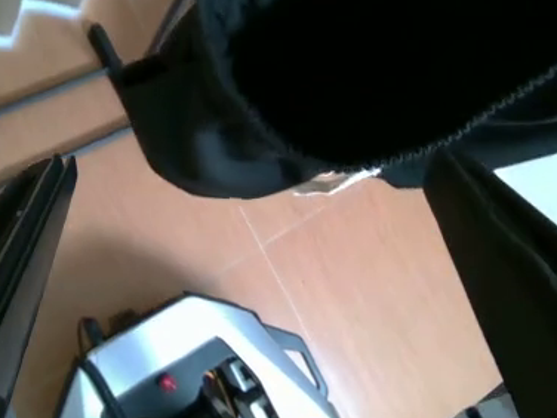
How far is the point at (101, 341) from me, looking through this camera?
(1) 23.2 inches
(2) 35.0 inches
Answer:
(2) 35.0 inches
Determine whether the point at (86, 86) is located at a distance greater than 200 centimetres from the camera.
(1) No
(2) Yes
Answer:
(1) No
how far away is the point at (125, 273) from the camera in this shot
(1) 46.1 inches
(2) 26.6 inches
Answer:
(1) 46.1 inches
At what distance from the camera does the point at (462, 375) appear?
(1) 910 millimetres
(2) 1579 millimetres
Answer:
(2) 1579 millimetres
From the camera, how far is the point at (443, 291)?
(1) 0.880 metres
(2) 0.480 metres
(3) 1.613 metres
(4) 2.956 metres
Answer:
(3) 1.613 metres
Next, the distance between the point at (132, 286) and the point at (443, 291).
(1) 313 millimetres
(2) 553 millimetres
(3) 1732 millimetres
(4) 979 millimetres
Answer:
(4) 979 millimetres
